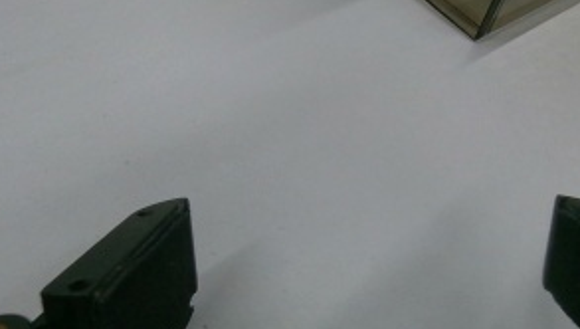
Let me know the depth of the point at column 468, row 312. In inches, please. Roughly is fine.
4 inches
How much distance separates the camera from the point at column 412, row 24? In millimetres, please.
179 millimetres
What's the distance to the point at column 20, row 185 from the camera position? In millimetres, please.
132 millimetres
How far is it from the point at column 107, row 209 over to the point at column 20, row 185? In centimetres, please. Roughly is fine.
3 centimetres
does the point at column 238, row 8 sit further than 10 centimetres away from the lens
yes
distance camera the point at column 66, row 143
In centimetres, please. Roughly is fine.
14 centimetres
